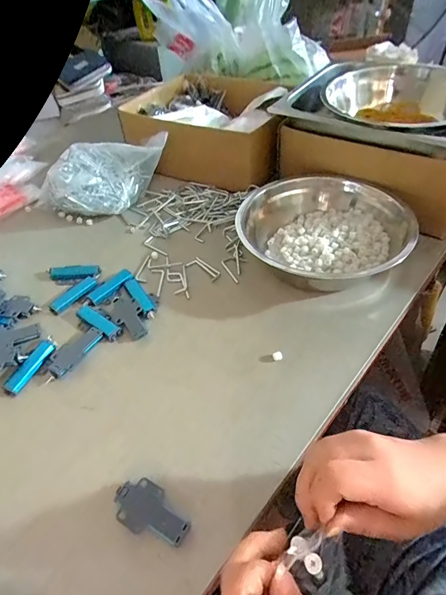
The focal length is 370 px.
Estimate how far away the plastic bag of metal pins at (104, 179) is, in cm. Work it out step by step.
Edges: (40, 199), (167, 133)
Physical size ≈ 27.3 cm
Size in the image = sqrt((167 - 40)^2 + (199 - 133)^2) = 143 px
Distance = focal length * physical size / size in the image = 370 * 27.3 / 143 = 70.6 cm
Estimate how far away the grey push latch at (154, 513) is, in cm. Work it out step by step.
Edges: (117, 490), (185, 536)
Physical size ≈ 7.8 cm
Size in the image = sqrt((185 - 117)^2 + (536 - 490)^2) = 82 px
Distance = focal length * physical size / size in the image = 370 * 7.8 / 82 = 35.2 cm
